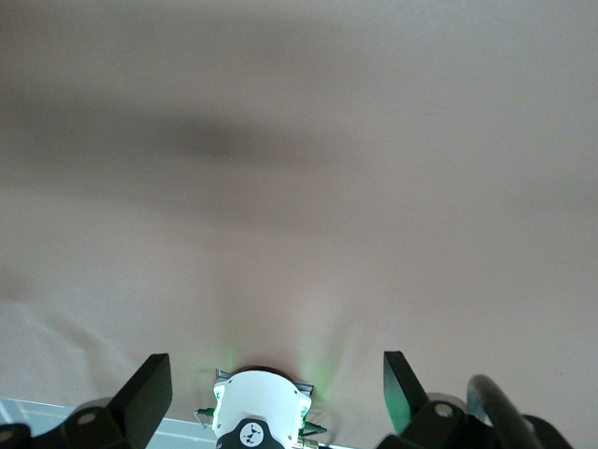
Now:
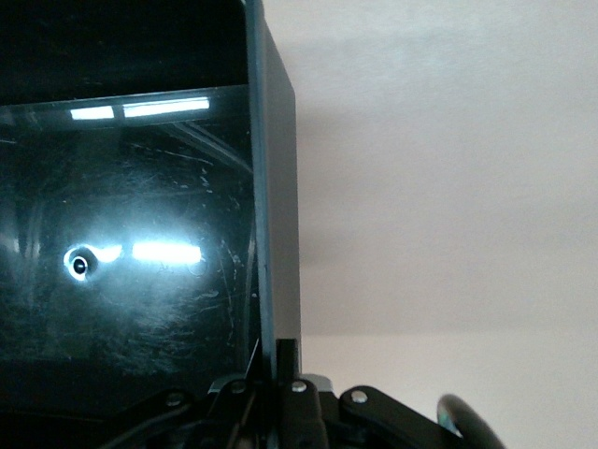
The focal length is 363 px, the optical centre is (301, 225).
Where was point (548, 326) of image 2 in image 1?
[432, 212]
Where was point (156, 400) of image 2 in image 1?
on the gripper
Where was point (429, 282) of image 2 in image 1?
[353, 162]
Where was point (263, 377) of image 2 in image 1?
on the gripper
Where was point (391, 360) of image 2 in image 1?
[317, 218]
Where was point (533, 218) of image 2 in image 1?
[436, 126]
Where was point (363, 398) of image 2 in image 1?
on the gripper
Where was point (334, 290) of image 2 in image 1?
[283, 155]
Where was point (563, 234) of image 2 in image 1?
[455, 143]
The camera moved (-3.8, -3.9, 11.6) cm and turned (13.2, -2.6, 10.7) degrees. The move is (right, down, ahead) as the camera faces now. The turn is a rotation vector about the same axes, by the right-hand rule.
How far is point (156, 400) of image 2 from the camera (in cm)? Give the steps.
Match in image 1: it moves with the camera, so can't triangulate
Estimated depth ≈ 10.9 cm
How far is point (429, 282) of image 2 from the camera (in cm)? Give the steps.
Match in image 1: (353, 162)
Lens distortion: small
Without the rotation = (353, 162) rotated by (-13.2, 2.6, -10.7) degrees = (364, 236)
Disparity in x = 364 − 429 = -65 px
Pixels from centre = 364 − 301 = 63 px
Depth = (focal length × move right − pixels from centre × move ahead) / disparity = (363 × (-3.8) − 63 × 11.6) / (-65) = (-1379.4 − 730.8) / (-65) = -2110.2 / (-65) = 32.5 cm
